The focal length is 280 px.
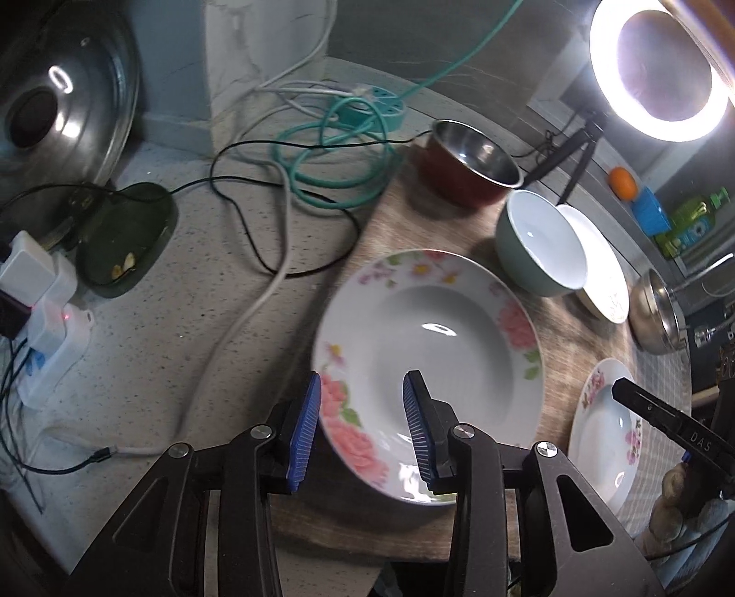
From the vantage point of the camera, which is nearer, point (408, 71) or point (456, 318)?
point (456, 318)

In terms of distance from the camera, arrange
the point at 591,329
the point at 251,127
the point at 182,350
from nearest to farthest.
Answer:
the point at 182,350
the point at 591,329
the point at 251,127

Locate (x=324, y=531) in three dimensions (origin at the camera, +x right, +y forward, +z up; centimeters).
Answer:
(-2.6, 14.5, -15.4)

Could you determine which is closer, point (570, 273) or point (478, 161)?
point (570, 273)

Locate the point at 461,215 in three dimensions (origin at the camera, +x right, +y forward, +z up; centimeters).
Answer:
(10.4, 27.3, 9.3)

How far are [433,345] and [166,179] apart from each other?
13.30 inches

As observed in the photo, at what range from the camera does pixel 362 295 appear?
0.185 meters

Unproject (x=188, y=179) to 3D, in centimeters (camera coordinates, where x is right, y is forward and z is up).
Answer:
(-19.7, 25.4, 14.1)

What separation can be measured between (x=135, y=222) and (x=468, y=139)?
37.6 cm

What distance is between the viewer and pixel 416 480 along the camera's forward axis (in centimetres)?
14.8

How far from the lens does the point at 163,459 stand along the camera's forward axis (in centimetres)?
5.8

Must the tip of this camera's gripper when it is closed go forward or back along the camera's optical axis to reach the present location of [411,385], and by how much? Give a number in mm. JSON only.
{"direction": "back", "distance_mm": 24}

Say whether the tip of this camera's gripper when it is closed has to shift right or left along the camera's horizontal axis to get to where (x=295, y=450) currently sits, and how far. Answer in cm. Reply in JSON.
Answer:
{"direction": "left", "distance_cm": 1.9}

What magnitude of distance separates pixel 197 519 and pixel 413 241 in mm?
240

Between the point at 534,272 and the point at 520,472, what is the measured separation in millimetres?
179

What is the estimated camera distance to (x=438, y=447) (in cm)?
7.3

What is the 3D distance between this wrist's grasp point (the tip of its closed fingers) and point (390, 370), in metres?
0.069

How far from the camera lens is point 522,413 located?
0.588 ft

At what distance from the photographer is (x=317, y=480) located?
0.521 ft

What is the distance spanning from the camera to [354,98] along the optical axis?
249 mm

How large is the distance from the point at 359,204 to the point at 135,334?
0.803ft

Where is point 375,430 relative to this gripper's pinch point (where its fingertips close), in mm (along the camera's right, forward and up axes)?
(9, 36, -45)

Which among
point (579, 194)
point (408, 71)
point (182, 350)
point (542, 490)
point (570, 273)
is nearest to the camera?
point (542, 490)

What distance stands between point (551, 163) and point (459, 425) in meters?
0.431

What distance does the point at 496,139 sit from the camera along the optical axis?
15.57 inches

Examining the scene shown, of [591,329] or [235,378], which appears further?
[591,329]

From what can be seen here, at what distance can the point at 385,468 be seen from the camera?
147mm
